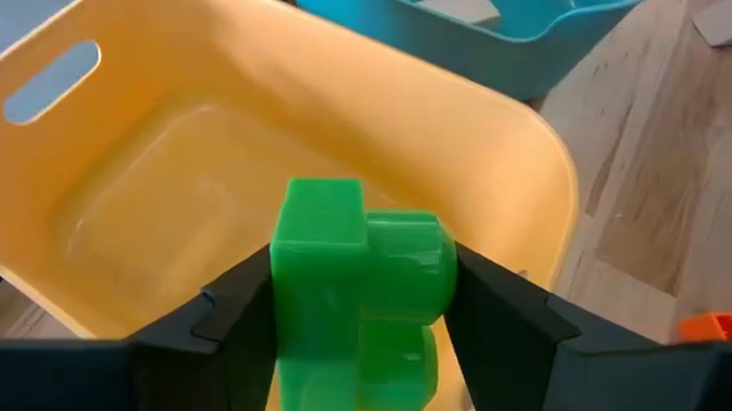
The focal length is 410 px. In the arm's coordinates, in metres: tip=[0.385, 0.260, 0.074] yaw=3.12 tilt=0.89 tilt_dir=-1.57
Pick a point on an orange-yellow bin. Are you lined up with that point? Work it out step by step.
Orange-yellow bin: pixel (176, 162)
Spot straight below the gripper: (368, 262)
Error right in the picture ~ -0.096 m
Error up in the picture ~ 0.087 m
Picture right, in the arm's axes = (cos(yaw), sin(yaw)) = (cos(3.12), sin(3.12)) = (-1.000, 0.022)
Picture up, in the arm's axes = (-sin(yaw), cos(yaw)) = (-0.022, -1.000)
Move = error right * picture right + error up * picture up = -0.096 * (-1.000, 0.022) + 0.087 * (-0.022, -1.000) = (0.094, -0.089) m
New position = tip + move = (0.385, 0.260) + (0.094, -0.089) = (0.479, 0.171) m
Length of the move = sqrt(0.094**2 + (-0.089)**2) = 0.129 m
Lined up (within 0.02 m)? 0.129 >= 0.02, so no
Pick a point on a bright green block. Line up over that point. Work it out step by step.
Bright green block: pixel (359, 276)
Spot straight below the gripper: (368, 262)
Error right in the picture ~ -0.003 m
Error up in the picture ~ -0.013 m
Picture right, in the arm's axes = (cos(yaw), sin(yaw)) = (cos(3.12), sin(3.12)) = (-1.000, 0.022)
Picture up, in the arm's axes = (-sin(yaw), cos(yaw)) = (-0.022, -1.000)
Move = error right * picture right + error up * picture up = -0.003 * (-1.000, 0.022) + (-0.013) * (-0.022, -1.000) = (0.003, 0.013) m
New position = tip + move = (0.385, 0.260) + (0.003, 0.013) = (0.388, 0.273) m
Length of the move = sqrt(0.003**2 + 0.013**2) = 0.013 m
Already lined up (within 0.02 m)? 0.013 < 0.02, so yes
